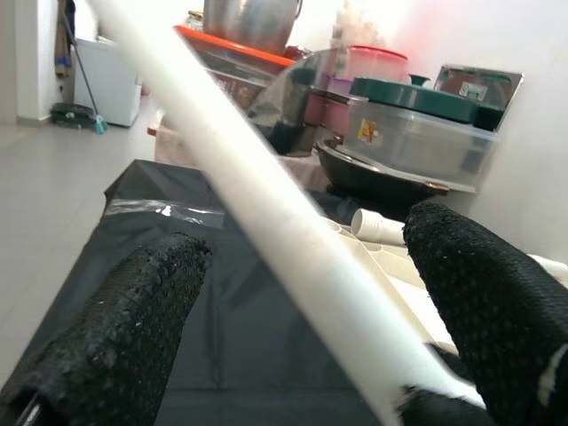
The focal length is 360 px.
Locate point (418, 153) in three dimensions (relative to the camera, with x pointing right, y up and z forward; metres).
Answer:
(0.308, 0.139, 0.846)

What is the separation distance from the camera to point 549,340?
5.7 cm

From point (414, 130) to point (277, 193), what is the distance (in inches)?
28.09

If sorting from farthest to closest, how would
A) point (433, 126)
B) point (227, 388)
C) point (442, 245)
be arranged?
point (433, 126)
point (227, 388)
point (442, 245)

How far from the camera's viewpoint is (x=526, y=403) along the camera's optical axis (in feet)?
0.197

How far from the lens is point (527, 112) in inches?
32.28

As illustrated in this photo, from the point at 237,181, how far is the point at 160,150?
0.932 meters

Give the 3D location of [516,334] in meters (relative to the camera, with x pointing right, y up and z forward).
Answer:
(0.040, -0.021, 0.062)

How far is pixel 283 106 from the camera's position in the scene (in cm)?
112.5

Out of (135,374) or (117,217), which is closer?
(135,374)

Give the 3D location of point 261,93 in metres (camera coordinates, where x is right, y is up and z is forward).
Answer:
(-0.076, 0.354, 1.071)

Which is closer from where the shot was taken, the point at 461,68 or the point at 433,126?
the point at 433,126

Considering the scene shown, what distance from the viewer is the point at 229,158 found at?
196 millimetres

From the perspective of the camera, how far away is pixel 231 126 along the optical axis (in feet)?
0.665

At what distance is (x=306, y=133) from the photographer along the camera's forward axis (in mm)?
1222

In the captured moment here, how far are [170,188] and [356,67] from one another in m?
0.806

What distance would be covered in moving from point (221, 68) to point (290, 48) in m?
0.279

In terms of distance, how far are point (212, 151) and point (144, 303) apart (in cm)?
14.2

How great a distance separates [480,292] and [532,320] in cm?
1.2

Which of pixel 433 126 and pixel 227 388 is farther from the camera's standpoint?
pixel 433 126

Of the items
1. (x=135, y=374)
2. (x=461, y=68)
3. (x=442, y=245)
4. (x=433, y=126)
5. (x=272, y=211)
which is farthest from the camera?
(x=461, y=68)

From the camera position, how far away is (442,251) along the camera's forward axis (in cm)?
8.4

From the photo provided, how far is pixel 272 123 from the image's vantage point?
111.8cm
